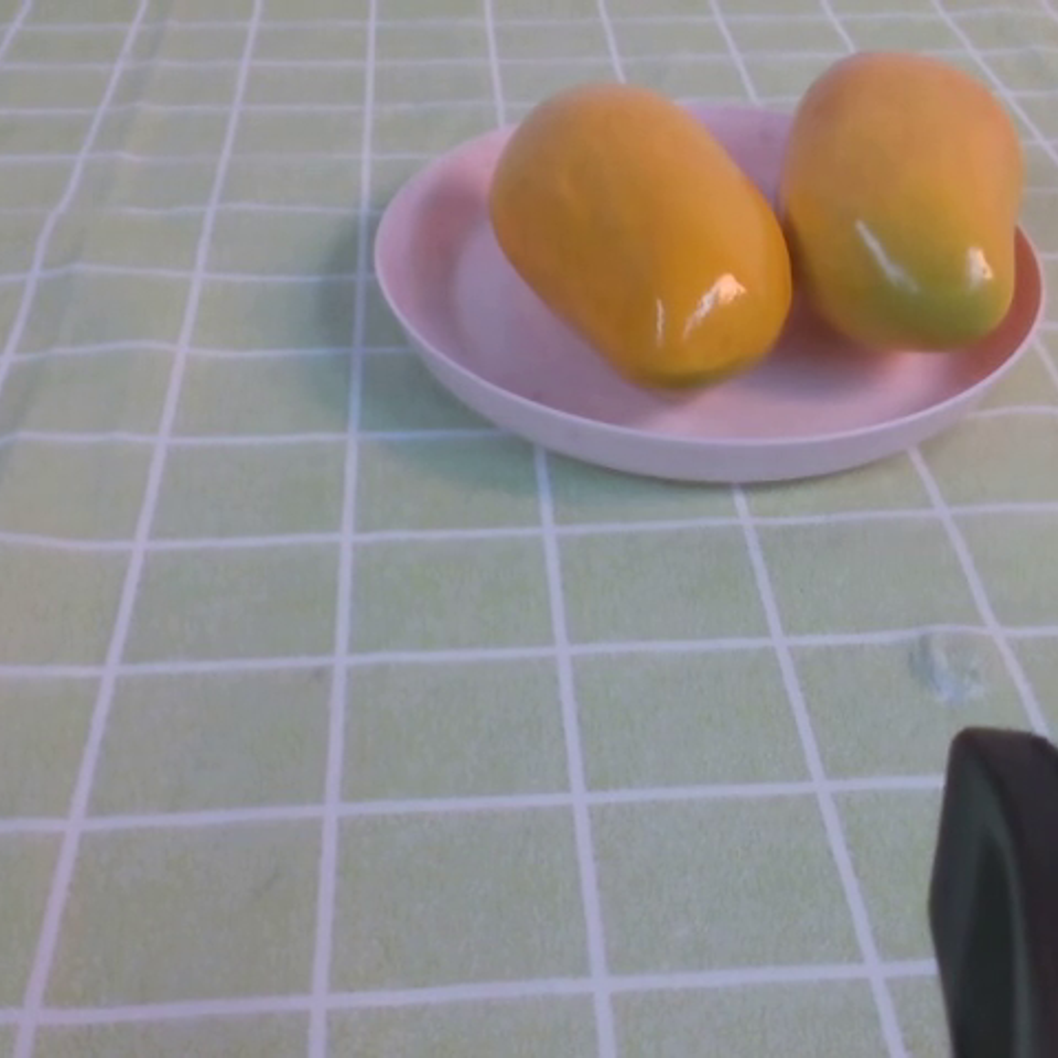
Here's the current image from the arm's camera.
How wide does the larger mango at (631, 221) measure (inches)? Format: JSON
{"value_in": 2.5}
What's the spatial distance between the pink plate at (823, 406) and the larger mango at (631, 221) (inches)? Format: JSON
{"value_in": 2.8}
